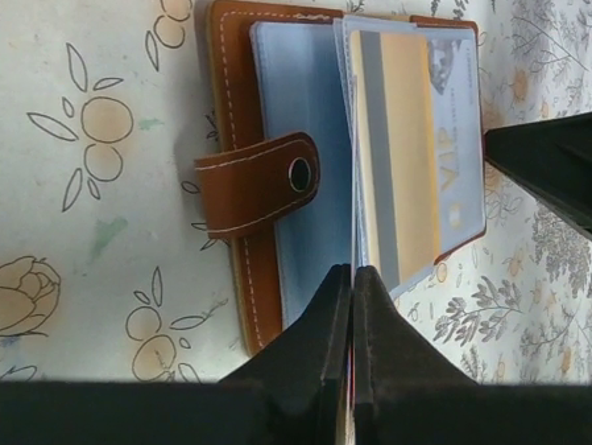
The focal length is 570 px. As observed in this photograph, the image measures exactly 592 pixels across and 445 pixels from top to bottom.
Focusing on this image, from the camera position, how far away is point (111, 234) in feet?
0.46

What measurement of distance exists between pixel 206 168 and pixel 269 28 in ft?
0.15

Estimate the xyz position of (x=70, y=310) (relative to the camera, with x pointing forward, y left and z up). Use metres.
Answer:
(0.135, 0.050, -0.020)

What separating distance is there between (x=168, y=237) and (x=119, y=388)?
119 mm

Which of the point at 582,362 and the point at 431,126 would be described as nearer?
the point at 431,126

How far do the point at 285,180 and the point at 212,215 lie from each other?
0.89 inches

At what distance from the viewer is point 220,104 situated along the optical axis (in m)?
0.15

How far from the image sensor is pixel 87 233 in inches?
5.37

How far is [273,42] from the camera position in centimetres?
15.8

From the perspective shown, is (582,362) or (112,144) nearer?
(112,144)

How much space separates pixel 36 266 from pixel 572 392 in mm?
120

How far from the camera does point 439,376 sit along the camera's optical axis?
0.251ft

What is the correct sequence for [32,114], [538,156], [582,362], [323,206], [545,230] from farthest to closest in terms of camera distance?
[582,362] > [545,230] > [538,156] > [323,206] > [32,114]

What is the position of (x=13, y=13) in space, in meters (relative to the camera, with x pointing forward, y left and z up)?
(0.121, 0.057, 0.043)

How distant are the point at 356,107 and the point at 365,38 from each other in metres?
0.02

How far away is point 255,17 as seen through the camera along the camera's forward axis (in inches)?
6.22

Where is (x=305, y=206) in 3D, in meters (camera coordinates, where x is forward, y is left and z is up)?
(0.168, -0.003, 0.005)

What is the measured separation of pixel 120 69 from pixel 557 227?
1.079ft

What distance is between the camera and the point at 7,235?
124 millimetres

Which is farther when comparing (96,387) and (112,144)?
(112,144)

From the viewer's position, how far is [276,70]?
16.0 cm

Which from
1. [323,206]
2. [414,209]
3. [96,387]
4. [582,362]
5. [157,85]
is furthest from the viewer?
[582,362]

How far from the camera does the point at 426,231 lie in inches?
8.27
